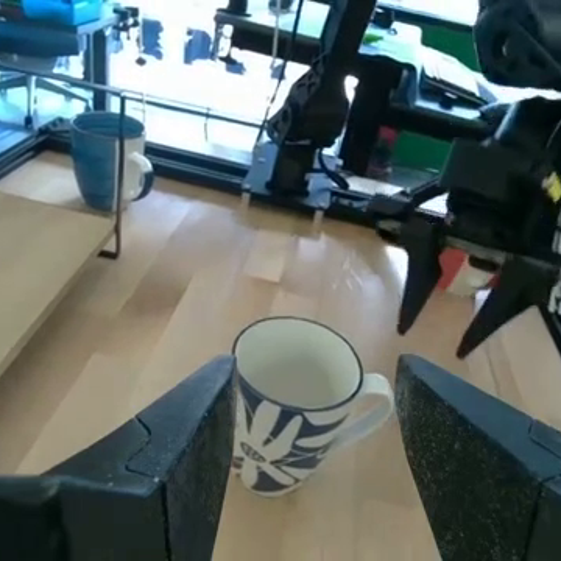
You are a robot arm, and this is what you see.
fingertip plane to the glossy blue floral mug: 141 millimetres
